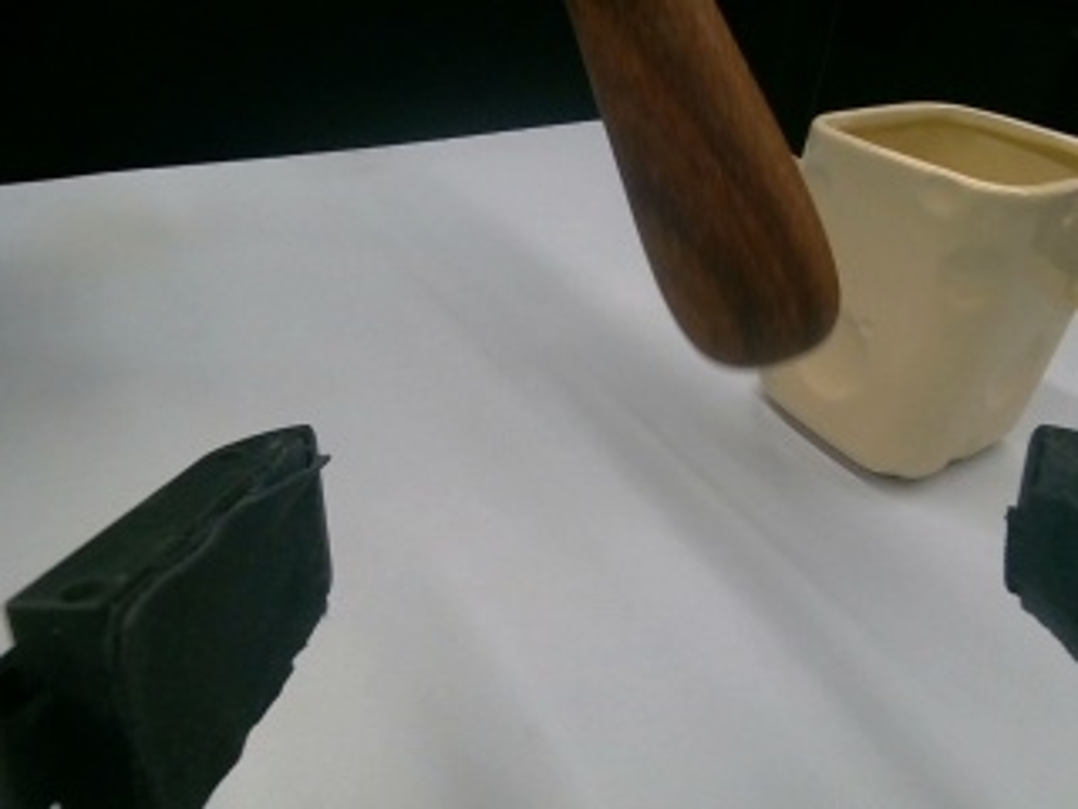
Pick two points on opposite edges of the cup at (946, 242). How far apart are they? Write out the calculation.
Physical size ≈ 13.5 cm
Opposite edges: (875, 470), (987, 113)
Size in the image = √((987 − 875)² + (470 − 113)²) = 374 px
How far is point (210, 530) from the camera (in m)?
0.07
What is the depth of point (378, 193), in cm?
44.8
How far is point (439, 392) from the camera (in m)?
0.29
